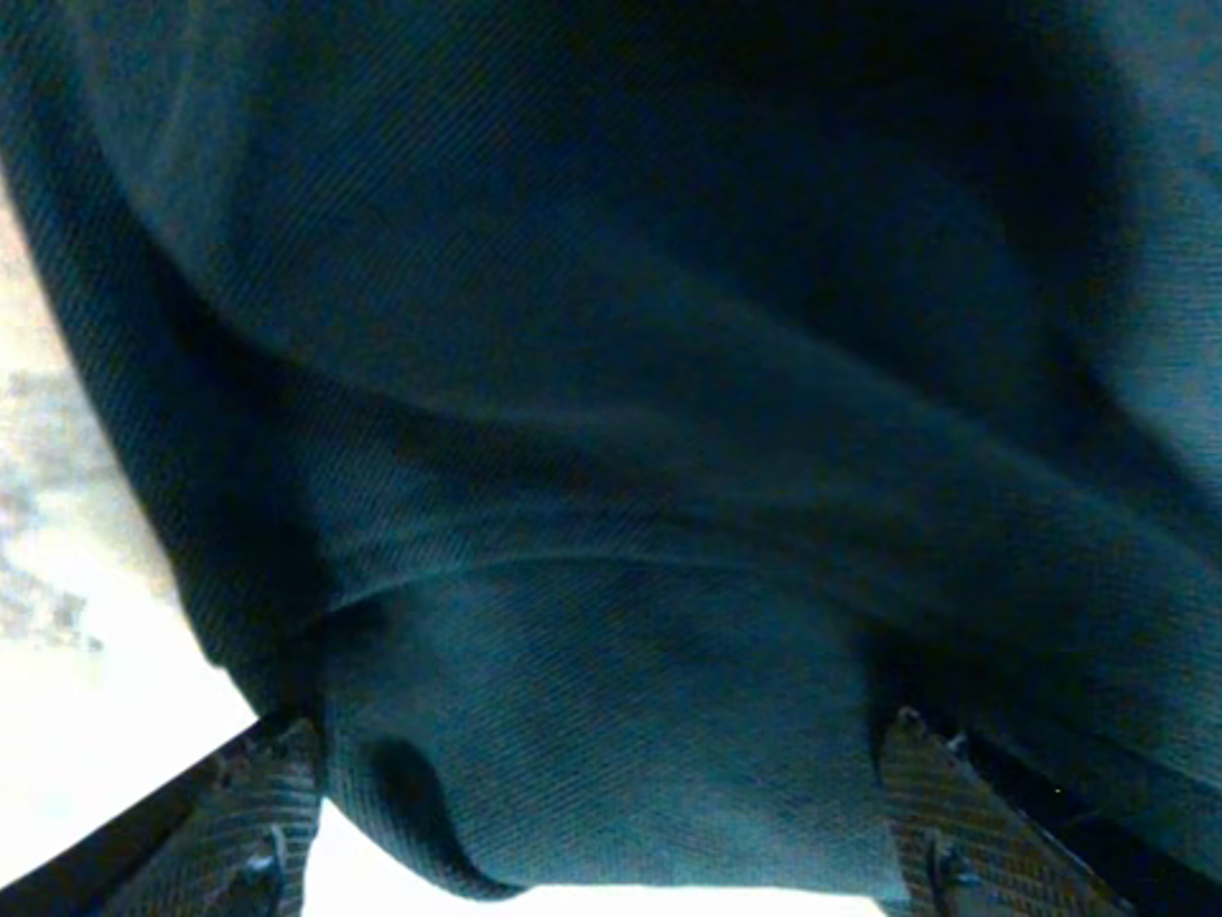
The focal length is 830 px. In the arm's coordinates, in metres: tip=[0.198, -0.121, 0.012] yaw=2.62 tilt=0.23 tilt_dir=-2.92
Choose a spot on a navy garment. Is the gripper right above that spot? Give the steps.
Navy garment: pixel (737, 370)
Spot straight below the gripper: (582, 695)
Offset right in the picture ≈ 0.017 m
Offset up in the picture ≈ 0.042 m
Picture right, in the arm's axes = (cos(yaw), sin(yaw)) = (cos(2.62), sin(2.62)) = (-0.867, 0.498)
Picture up, in the arm's axes = (-sin(yaw), cos(yaw)) = (-0.498, -0.867)
Move = offset right · picture right + offset up · picture up = 0.017 · (-0.867, 0.498) + 0.042 · (-0.498, -0.867) = (-0.036, -0.028) m
New position = tip + move = (0.198, -0.121) + (-0.036, -0.028) = (0.162, -0.149) m
Length of the move = √((-0.036)² + (-0.028)²) = 0.046 m
Lined up (within 0.02 m)? 0.046 ≥ 0.02, so no
